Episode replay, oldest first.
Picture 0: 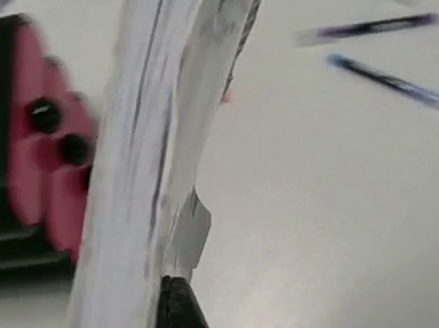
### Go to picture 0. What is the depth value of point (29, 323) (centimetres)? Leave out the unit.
58.2

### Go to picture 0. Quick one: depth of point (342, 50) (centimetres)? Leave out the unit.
65.9

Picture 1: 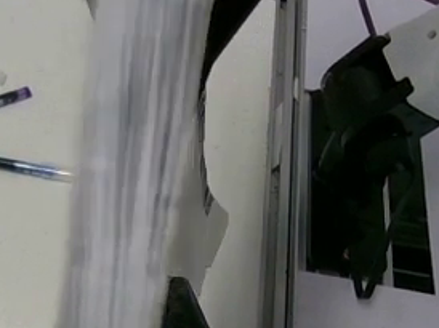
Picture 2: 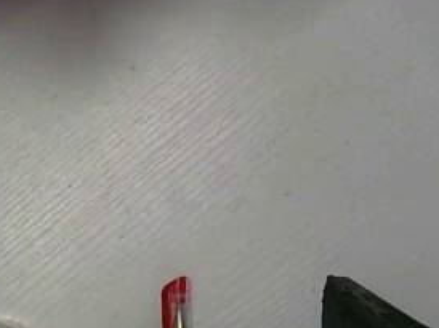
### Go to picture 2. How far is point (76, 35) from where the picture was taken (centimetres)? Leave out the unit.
31.0

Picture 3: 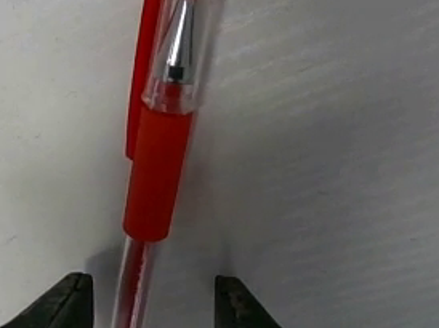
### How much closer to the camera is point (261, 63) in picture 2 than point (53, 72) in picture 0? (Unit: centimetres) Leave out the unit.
25.3

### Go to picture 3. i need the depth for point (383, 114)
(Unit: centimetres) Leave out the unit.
12.8

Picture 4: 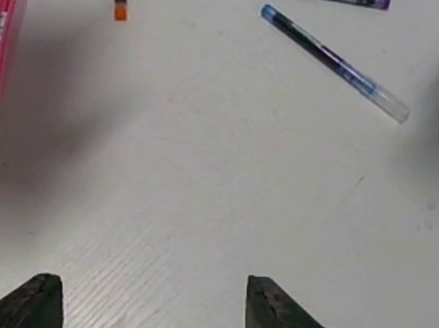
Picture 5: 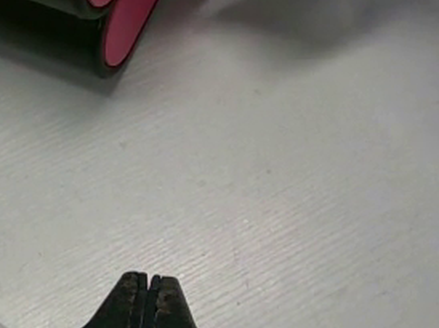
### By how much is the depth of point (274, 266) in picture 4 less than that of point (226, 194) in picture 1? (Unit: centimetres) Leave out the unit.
16.3

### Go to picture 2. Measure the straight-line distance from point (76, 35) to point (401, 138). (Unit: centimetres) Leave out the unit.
16.6

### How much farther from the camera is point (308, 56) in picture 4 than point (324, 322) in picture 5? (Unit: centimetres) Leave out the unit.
16.3

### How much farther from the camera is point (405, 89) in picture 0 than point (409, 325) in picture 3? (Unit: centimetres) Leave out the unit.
47.7

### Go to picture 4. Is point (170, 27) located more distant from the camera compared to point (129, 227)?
yes

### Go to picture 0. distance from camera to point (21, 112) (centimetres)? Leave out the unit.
48.2

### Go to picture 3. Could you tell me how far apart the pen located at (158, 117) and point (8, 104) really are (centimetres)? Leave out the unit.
3.4

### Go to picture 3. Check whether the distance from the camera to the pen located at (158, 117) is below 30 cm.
yes

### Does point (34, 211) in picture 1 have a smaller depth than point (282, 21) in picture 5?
no

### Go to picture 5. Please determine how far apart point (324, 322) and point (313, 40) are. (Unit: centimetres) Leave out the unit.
18.1

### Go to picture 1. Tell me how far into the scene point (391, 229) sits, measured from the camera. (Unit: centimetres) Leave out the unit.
58.2

